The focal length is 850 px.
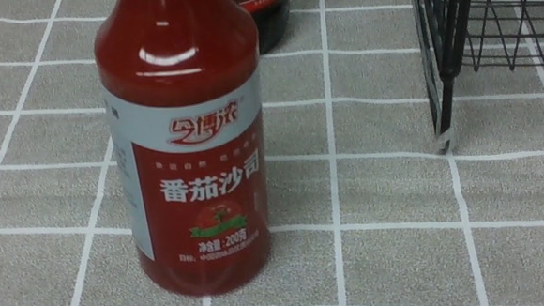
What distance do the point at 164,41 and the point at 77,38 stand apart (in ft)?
0.74

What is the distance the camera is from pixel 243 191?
0.946 feet

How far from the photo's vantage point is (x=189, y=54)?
0.813 ft

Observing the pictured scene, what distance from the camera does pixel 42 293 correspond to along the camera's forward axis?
1.034ft

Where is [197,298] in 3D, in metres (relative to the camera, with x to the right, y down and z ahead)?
(-0.028, 0.054, 0.311)

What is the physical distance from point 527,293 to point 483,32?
0.546ft

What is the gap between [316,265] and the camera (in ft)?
1.05

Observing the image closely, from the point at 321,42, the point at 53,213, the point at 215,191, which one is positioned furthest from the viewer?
the point at 321,42

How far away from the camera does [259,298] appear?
31.0 centimetres

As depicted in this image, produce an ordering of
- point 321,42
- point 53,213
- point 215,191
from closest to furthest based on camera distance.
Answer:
point 215,191
point 53,213
point 321,42

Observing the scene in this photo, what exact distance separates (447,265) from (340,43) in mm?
159

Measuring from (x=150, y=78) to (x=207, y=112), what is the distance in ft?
0.07

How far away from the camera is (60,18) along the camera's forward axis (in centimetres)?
47.5

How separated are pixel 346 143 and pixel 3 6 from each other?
9.26 inches

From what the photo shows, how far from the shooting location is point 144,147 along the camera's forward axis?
26.7 centimetres

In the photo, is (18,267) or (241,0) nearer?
(18,267)

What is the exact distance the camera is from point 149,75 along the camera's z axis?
0.817 ft

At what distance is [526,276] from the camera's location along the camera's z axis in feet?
1.03

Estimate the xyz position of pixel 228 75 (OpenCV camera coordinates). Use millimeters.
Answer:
(-13, -23, 255)

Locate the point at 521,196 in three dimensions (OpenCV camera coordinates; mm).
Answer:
(100, 18, 347)

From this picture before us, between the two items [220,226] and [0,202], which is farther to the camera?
[0,202]

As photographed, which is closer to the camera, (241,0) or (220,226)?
(220,226)

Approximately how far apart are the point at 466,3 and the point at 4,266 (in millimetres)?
204
